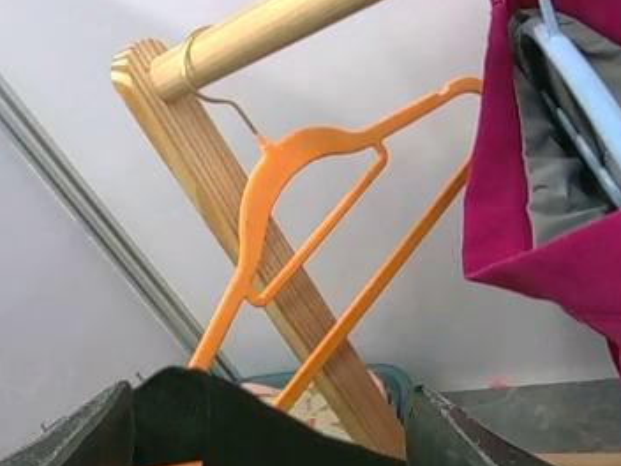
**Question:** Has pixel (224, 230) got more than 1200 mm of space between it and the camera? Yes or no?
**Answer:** No

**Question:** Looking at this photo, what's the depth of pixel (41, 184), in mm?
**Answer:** 900

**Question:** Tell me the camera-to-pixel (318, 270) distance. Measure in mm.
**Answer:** 873

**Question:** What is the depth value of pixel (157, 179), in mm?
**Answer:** 873

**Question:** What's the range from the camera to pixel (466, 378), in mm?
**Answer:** 894

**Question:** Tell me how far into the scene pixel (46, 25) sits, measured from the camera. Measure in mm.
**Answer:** 787

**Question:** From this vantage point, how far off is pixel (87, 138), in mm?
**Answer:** 873

